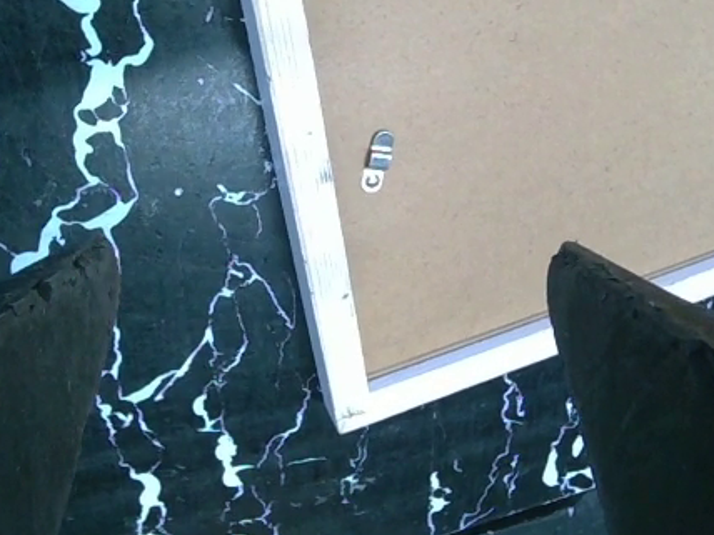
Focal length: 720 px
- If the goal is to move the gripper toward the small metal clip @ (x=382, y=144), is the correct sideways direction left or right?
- Right
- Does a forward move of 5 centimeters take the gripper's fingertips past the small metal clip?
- No
